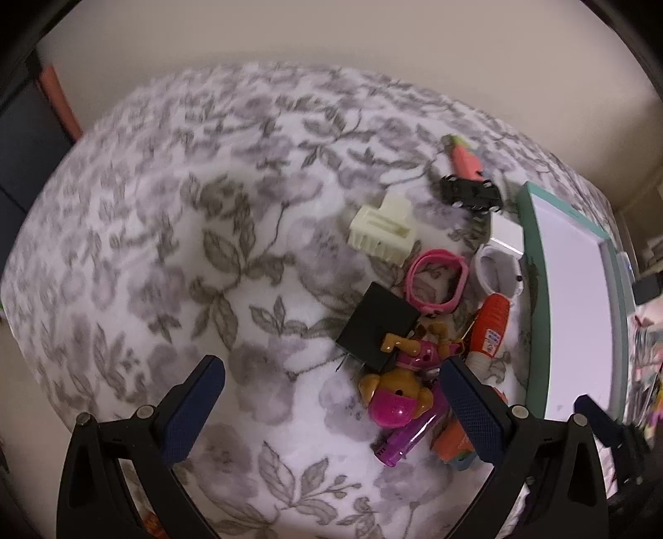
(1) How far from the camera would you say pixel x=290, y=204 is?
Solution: Around 0.231 m.
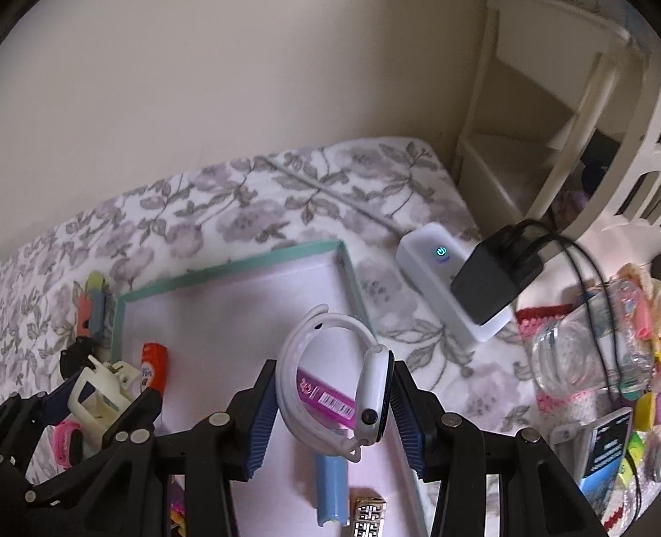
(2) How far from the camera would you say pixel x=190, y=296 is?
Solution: Around 0.244 m.
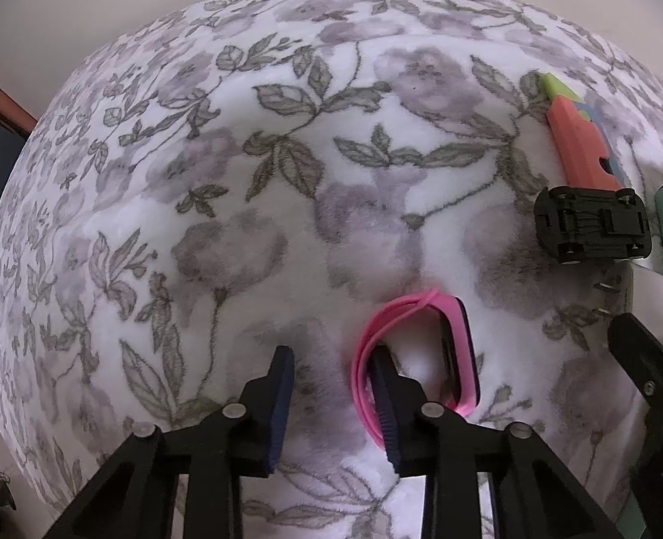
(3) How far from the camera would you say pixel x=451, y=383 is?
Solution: Around 0.104 m.
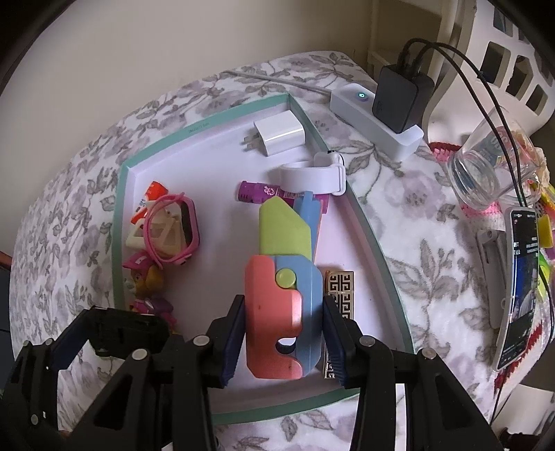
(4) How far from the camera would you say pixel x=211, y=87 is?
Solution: Around 0.282 m.
